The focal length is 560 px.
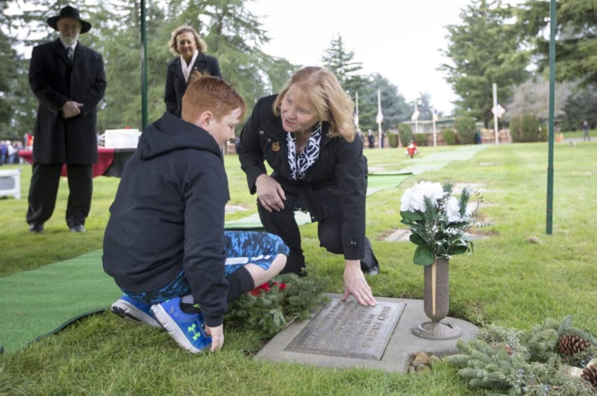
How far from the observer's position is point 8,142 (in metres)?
28.6

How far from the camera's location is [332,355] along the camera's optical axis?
7.39 ft

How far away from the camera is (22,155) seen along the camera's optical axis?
26.9 feet

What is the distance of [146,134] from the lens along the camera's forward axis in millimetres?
2293

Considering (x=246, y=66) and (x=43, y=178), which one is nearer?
(x=43, y=178)

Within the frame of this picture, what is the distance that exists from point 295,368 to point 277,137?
4.93 feet

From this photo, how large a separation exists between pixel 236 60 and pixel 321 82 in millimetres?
30199

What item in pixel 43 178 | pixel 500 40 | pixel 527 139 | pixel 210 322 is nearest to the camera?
pixel 210 322

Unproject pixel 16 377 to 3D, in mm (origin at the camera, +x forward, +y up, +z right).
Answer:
(2020, -649, -1020)

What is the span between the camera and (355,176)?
9.63 feet

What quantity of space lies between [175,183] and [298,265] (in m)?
1.47

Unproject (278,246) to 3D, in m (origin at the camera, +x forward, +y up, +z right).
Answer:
(2.65, -0.23, -0.09)

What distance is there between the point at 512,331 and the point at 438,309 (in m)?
0.33

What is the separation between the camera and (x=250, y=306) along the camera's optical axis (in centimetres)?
255

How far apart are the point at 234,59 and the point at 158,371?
31.3m

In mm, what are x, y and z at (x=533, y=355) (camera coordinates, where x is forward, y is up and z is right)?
(2033, -574, 857)

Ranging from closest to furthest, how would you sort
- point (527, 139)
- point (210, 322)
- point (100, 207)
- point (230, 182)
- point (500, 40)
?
point (210, 322)
point (100, 207)
point (230, 182)
point (527, 139)
point (500, 40)

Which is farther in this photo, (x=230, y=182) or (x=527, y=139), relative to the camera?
(x=527, y=139)

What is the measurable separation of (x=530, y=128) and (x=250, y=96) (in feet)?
56.3

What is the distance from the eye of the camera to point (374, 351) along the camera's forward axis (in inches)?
88.8

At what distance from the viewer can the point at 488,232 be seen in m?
4.86

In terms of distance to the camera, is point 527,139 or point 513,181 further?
point 527,139

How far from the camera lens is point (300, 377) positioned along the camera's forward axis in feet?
6.57
